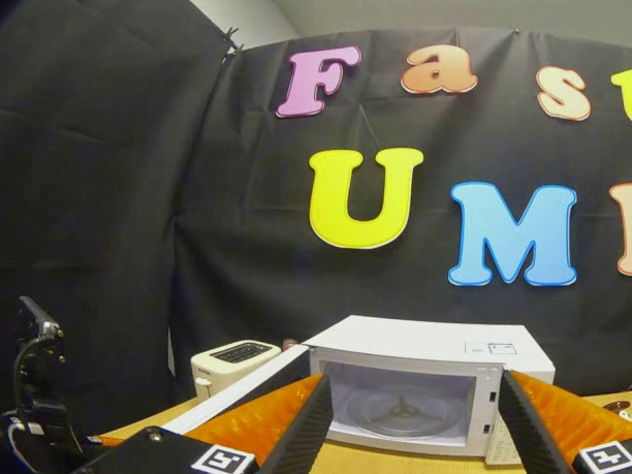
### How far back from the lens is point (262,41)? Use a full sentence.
The estimated depth of point (262,41) from the camera is 2.071 m.

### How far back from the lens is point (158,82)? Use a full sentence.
The estimated depth of point (158,82) from the camera is 1.082 m.

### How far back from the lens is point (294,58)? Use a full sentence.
The estimated depth of point (294,58) from the camera is 1.078 m.

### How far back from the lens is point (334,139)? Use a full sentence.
The estimated depth of point (334,139) from the camera is 0.952 m.

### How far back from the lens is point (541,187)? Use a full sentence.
The estimated depth of point (541,187) from the camera is 0.711 m.

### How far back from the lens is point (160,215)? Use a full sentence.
The estimated depth of point (160,215) from the camera is 1.123 m.

